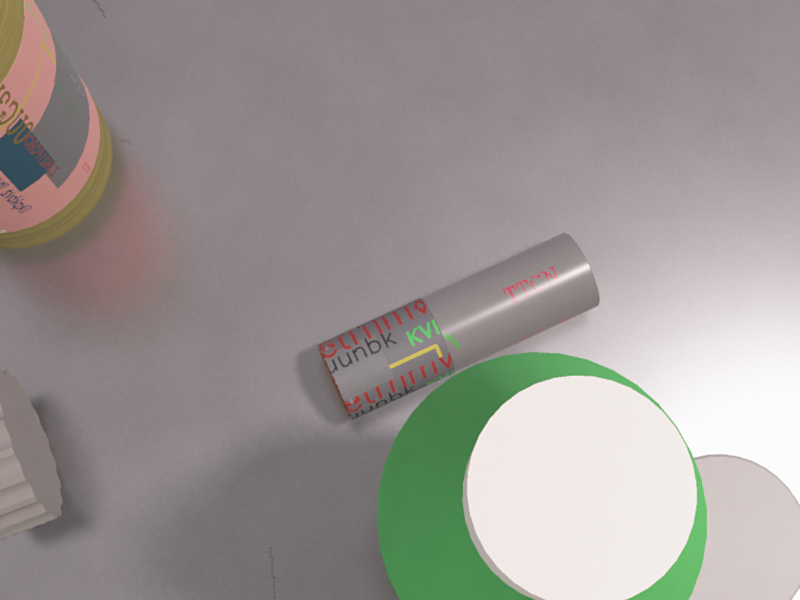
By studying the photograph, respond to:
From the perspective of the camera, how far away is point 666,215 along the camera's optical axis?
1.121 feet

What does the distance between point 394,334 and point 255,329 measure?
0.042m

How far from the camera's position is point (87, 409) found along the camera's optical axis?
1.082 feet

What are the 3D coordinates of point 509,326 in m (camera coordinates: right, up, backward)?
(0.027, -0.007, -0.316)

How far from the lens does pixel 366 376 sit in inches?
12.24

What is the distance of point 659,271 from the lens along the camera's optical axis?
1.109ft

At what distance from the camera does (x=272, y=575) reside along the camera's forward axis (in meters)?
0.320

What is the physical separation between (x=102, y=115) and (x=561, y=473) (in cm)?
22.0

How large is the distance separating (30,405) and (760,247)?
0.195 m

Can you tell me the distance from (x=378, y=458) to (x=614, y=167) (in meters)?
0.101

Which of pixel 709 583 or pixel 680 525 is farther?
pixel 709 583

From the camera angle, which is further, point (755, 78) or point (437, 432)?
point (755, 78)

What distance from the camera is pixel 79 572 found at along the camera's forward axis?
1.050 feet

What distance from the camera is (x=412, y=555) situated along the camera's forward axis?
7.96 inches

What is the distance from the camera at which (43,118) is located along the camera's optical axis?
0.944 ft

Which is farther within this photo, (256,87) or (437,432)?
(256,87)

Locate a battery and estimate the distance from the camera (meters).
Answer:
(459, 324), 0.313 meters

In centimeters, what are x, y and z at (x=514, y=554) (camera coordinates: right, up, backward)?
(1.5, -3.3, -16.4)
